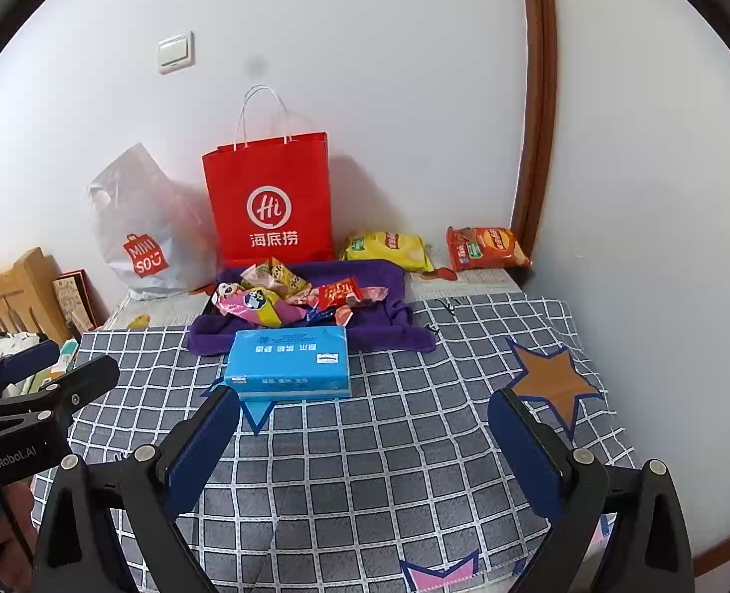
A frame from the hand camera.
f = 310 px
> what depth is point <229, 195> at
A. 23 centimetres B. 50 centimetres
B.
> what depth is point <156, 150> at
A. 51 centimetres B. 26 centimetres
A.
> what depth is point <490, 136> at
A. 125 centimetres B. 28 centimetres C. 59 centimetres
C.
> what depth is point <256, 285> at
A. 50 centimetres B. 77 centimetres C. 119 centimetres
A.
